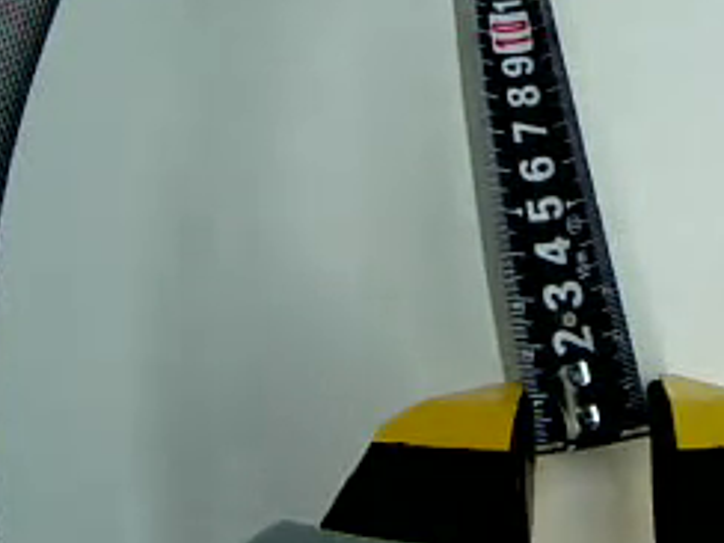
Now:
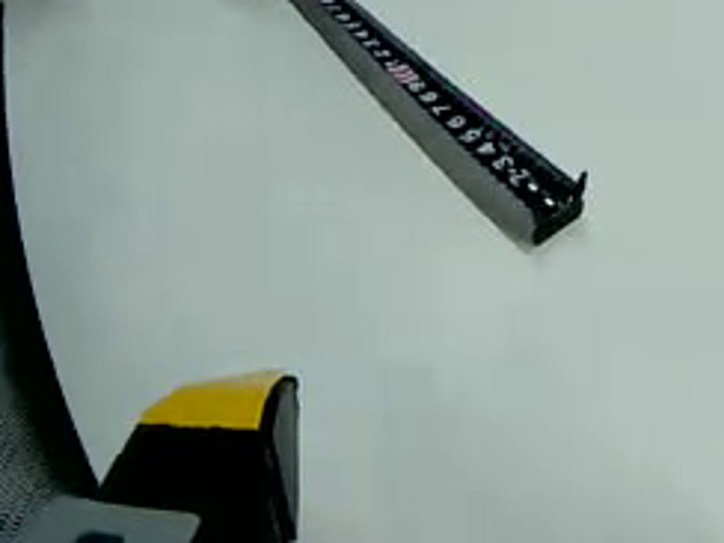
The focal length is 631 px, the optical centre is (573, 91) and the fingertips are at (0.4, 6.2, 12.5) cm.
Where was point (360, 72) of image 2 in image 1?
out of view
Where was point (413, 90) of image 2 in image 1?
[500, 53]
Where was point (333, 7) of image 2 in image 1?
out of view
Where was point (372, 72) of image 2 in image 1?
out of view
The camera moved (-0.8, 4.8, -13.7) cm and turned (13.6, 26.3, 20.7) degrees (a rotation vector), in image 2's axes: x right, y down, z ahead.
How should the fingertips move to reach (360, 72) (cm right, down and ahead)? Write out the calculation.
In image 1: out of view, so can't triangulate
Depth ≈ 28.6 cm
Right of the camera ≈ -10.1 cm
Down from the camera ≈ -0.9 cm
Offset = (right, down, depth) - fingertips = (-10.1, -0.9, 28.6) - (0.4, 6.2, 12.5) = (-10.5, -7.1, 16.1) cm
Between the fingers? no
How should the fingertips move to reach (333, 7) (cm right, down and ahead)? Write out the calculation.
In image 1: out of view, so can't triangulate
Depth ≈ 31.5 cm
Right of the camera ≈ -12.7 cm
Down from the camera ≈ -4.5 cm
Offset = (right, down, depth) - fingertips = (-12.7, -4.5, 31.5) - (0.4, 6.2, 12.5) = (-13.1, -10.7, 19.0) cm
Between the fingers? no
